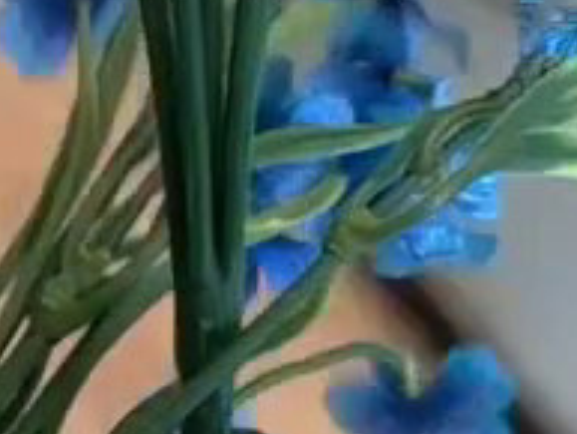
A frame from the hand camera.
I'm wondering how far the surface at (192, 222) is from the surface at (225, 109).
13 mm

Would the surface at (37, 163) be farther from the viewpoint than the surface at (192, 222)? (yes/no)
yes

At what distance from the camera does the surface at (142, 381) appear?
425 mm

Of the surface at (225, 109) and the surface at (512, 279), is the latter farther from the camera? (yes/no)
yes

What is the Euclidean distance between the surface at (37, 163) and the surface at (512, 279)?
251 mm

